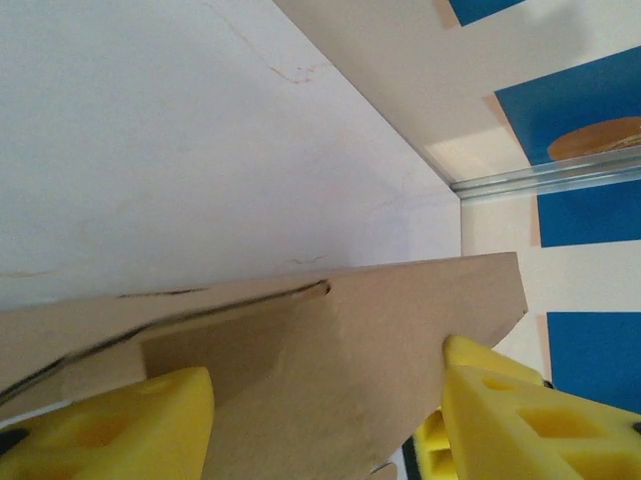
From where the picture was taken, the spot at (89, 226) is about 0.211m away.
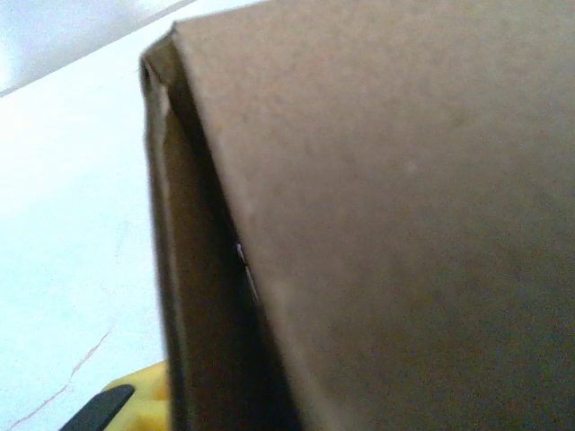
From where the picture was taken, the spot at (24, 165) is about 0.276m away.
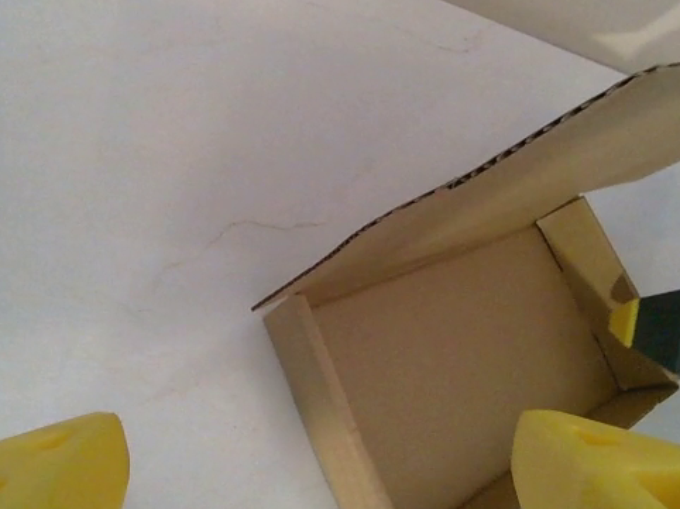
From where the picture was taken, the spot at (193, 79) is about 0.386m away.
